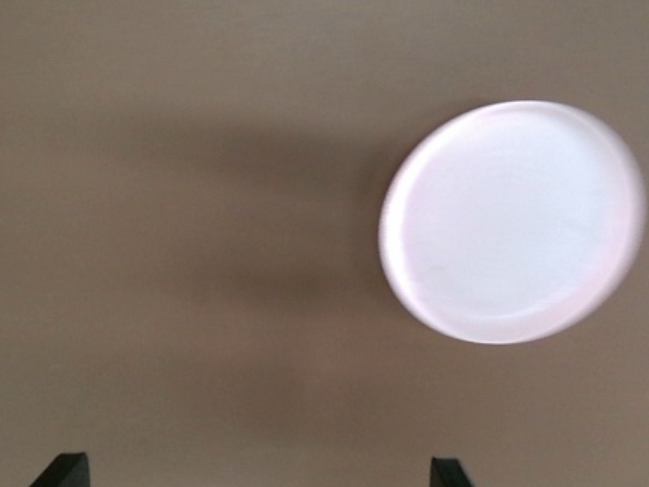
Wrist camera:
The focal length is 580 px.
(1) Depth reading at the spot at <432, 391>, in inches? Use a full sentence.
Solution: Looking through the camera, the spot at <432, 391> is about 19.4 in away.
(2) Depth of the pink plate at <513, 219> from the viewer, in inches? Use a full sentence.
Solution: Measured from the camera, the pink plate at <513, 219> is 17.5 in away.
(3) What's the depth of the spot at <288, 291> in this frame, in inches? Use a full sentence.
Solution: Seen from the camera, the spot at <288, 291> lies at a depth of 18.1 in.
